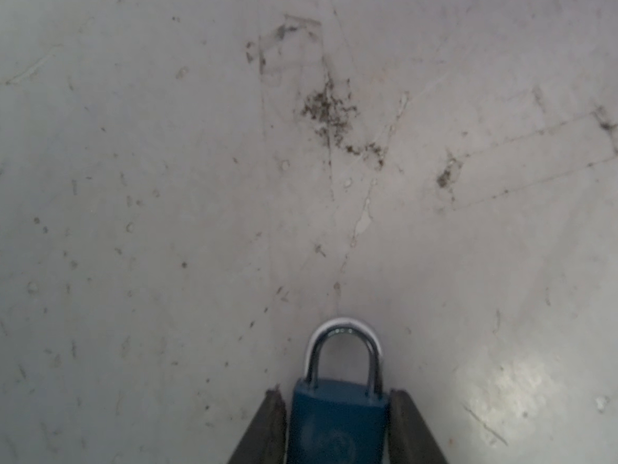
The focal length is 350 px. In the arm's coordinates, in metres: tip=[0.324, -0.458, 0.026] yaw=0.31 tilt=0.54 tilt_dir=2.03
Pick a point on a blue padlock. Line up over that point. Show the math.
Blue padlock: at (337, 441)
Where the gripper would land: (337, 416)
Offset right in the image ≈ 0.000 m
Offset up in the image ≈ -0.002 m
Image right, in the arm's axes = (cos(yaw), sin(yaw)) = (cos(0.31), sin(0.31)) = (0.952, 0.305)
Image up, in the arm's axes = (-sin(yaw), cos(yaw)) = (-0.305, 0.952)
Move = offset right × image right + offset up × image up = 0.000 × (0.952, 0.305) + (-0.002) × (-0.305, 0.952) = (0.001, -0.002) m
Goal = tip + move = (0.324, -0.458) + (0.001, -0.002) = (0.325, -0.460) m
Distance to move = √(0.001² + (-0.002)²) = 0.002 m
Lined up to begin with (within 0.02 m)? 0.002 < 0.02, so yes
